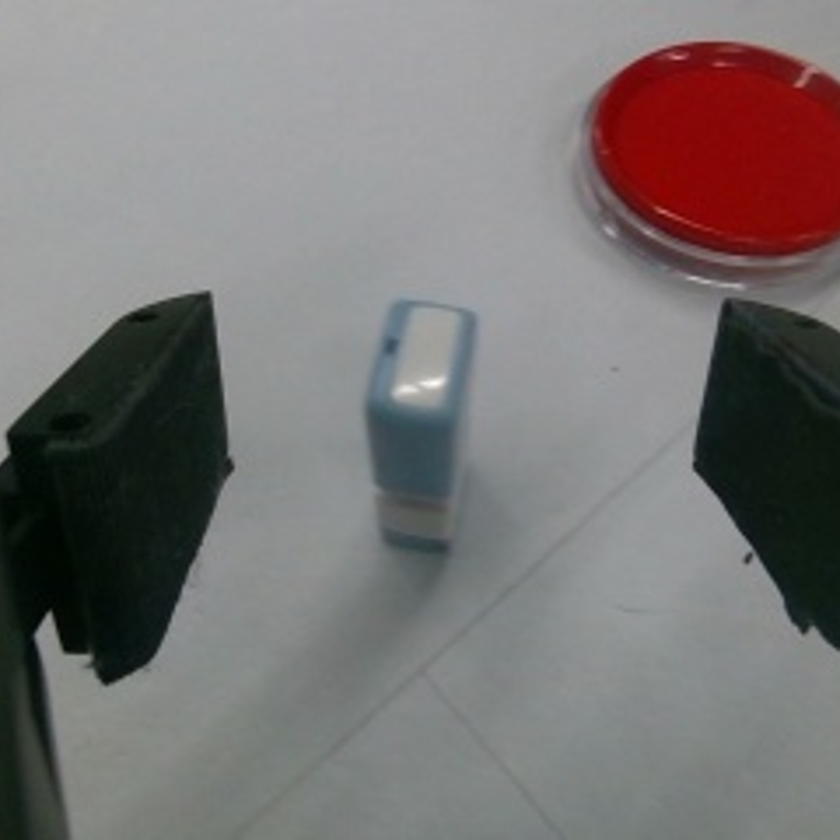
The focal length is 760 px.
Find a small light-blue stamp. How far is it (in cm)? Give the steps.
Location: (425, 421)
Endpoints: (366, 419), (460, 430)
Span in the image = √((460 − 366)² + (430 − 419)²) = 95 px
Actual span ≈ 1.4 cm
Depth = focal length × actual span / span in the image = 760 × 1.4 / 95 = 11.2 cm
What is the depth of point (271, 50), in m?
0.241
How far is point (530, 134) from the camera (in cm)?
22.0
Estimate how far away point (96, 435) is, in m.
0.075
